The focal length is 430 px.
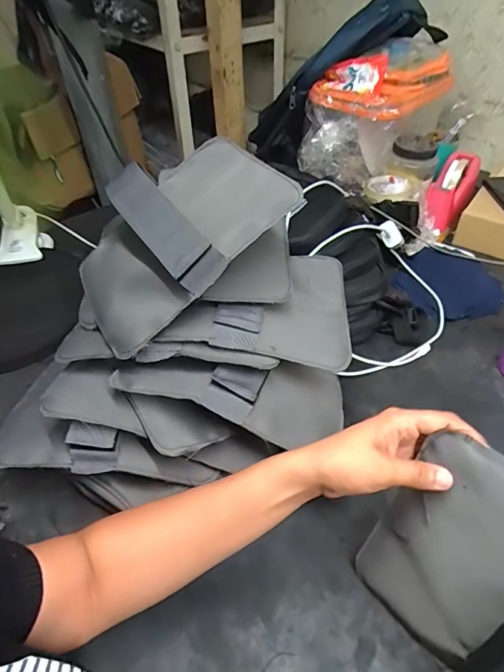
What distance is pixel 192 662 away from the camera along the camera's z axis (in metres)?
0.388

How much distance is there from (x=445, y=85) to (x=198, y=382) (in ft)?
2.814

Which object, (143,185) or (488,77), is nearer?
(143,185)

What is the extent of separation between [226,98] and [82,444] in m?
1.120

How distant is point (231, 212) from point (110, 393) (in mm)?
237

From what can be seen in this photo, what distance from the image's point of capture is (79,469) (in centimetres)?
45.5

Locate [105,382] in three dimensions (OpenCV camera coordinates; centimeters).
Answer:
(-16.6, 5.3, 48.7)

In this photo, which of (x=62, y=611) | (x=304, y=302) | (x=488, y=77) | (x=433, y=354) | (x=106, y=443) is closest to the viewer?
(x=62, y=611)

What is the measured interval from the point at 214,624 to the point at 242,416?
0.196m

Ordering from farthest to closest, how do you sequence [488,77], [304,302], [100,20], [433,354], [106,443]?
[100,20] > [488,77] > [433,354] > [304,302] > [106,443]

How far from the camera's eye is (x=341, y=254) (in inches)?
25.91

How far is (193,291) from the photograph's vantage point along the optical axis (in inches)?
17.61

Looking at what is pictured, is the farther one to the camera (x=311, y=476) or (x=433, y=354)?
(x=433, y=354)

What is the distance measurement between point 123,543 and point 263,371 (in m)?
0.209

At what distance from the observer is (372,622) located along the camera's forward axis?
40.9 centimetres

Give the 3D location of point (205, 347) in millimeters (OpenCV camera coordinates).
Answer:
(-50, 12, 462)

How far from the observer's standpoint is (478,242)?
0.801m

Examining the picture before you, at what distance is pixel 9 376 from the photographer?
63.6 centimetres

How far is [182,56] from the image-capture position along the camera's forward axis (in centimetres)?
121.1

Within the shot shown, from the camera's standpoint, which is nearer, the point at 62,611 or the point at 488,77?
the point at 62,611

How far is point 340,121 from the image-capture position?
2.812ft

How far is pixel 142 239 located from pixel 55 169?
38.15 inches

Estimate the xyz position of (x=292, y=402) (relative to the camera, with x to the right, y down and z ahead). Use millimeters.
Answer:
(46, 76, 489)
